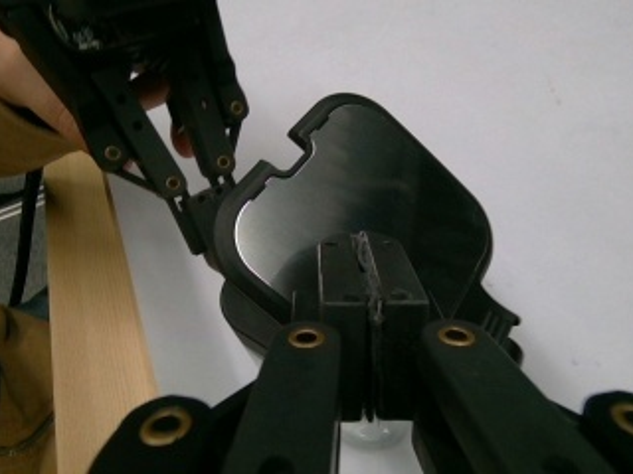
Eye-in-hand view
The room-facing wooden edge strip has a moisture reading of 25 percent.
Prompt: Estimate the camera's range to the spot at 212,38. Give it in inches. Answer in a sentence.
Response: The distance between the camera and the spot at 212,38 comes out to 6.1 in.

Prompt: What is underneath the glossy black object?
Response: A white surface

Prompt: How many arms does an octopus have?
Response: An octopus has eight arms.

Prompt: quick check: the spot at pixel 376,186 or the spot at 313,318 closer to cam? Use a full sentence.
Response: Out of the spot at pixel 376,186 and the spot at 313,318, closest to the camera is the spot at 313,318.

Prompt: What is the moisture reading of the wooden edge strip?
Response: The moisture reading is 25 percent.

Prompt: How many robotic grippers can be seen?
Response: Two grippers

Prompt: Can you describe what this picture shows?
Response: Two black robotic grippers are near a dark, glossy object with a notched edge over a white surface, with a person's hand at the upper left.

